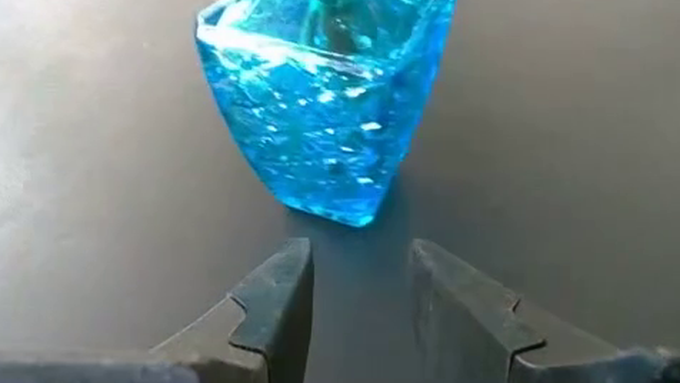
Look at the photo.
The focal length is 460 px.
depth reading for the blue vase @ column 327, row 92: 13.3 centimeters
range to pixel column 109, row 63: 28.5 centimeters
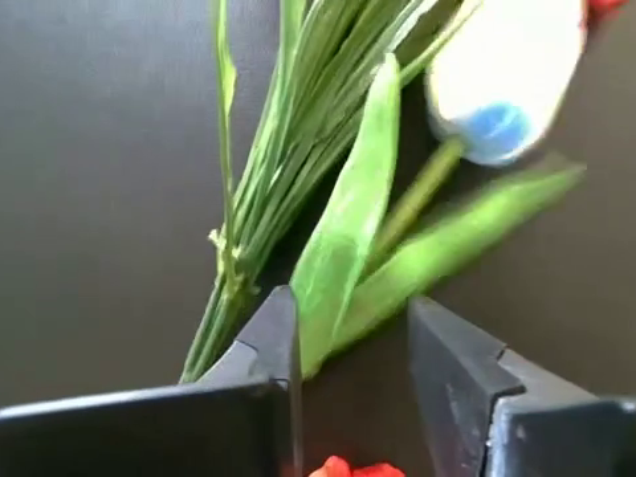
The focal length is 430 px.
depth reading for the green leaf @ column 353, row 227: 11.4 centimeters
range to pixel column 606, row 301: 11.9 centimeters
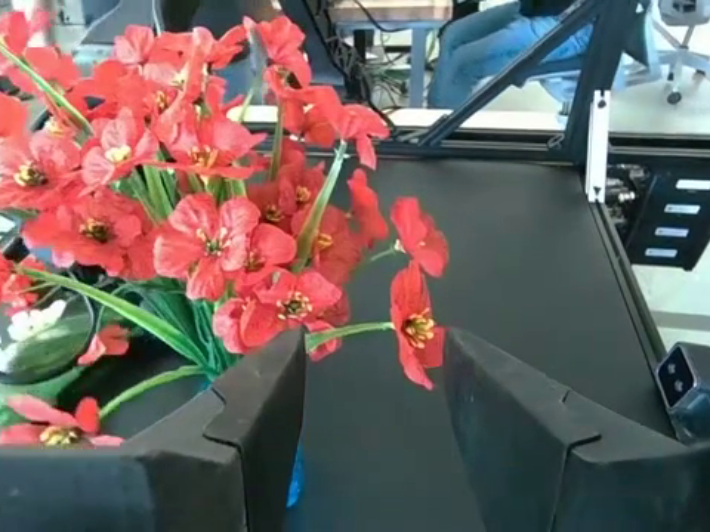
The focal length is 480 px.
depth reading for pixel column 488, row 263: 58.1 centimeters
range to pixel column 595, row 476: 5.6 centimeters
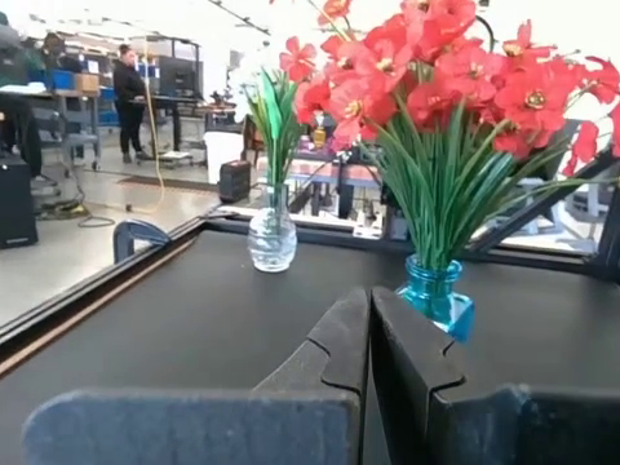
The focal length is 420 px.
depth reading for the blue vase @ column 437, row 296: 34.7 centimeters
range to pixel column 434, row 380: 6.1 centimeters
